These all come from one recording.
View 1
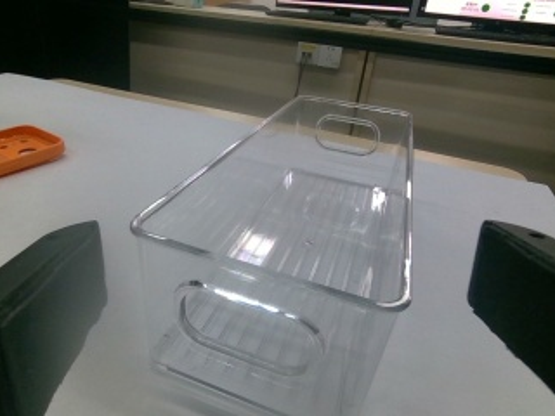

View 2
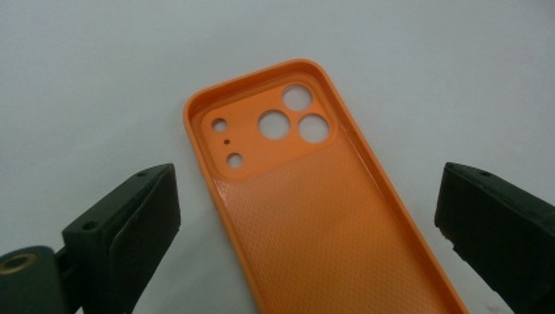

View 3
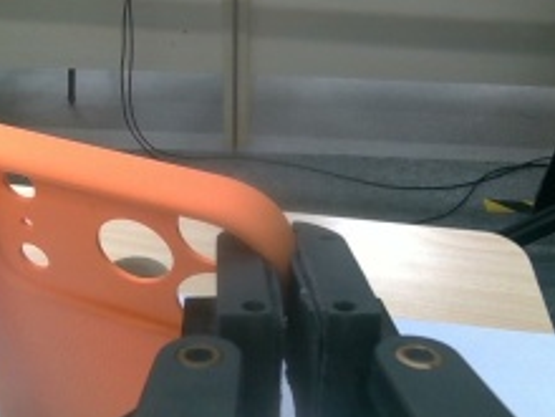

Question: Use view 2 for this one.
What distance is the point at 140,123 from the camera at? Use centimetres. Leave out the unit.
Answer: 14.5

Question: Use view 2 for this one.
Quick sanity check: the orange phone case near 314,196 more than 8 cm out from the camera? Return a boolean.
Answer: True

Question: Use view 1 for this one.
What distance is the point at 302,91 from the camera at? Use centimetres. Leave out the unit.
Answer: 153.4

